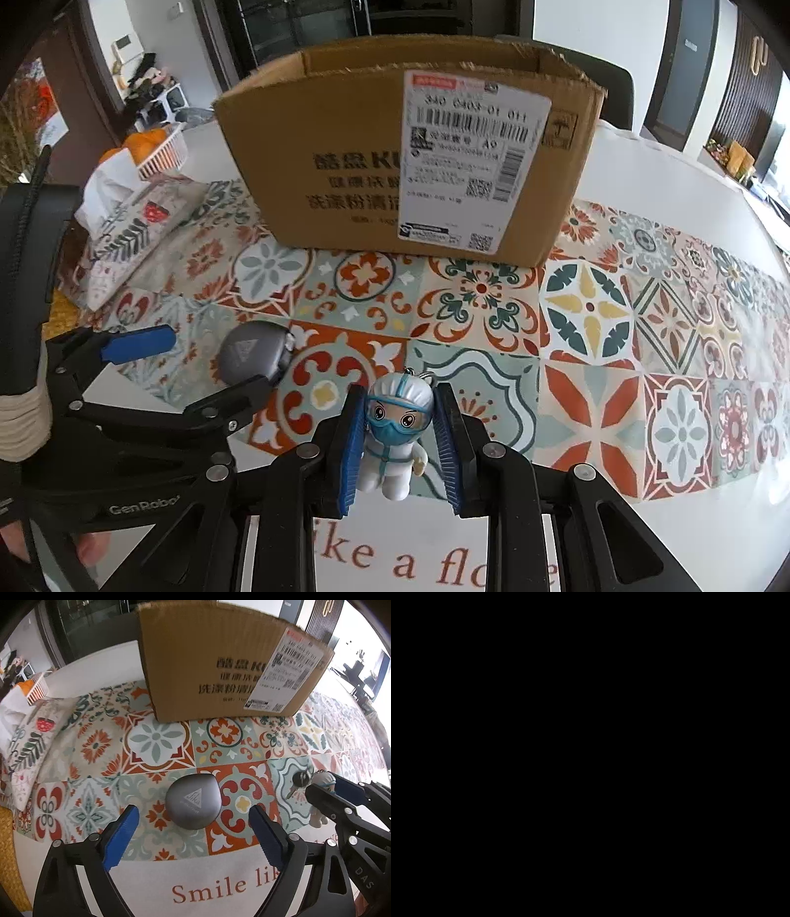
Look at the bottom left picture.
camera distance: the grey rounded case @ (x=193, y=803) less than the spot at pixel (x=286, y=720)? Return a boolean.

true

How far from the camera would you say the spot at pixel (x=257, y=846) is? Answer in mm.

143 millimeters

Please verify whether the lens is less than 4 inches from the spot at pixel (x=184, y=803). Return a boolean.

false

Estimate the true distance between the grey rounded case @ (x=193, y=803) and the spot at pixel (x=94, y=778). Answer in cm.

13.5 centimeters

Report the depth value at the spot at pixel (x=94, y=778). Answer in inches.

6.5 inches

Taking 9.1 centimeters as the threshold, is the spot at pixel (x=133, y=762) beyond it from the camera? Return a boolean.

true

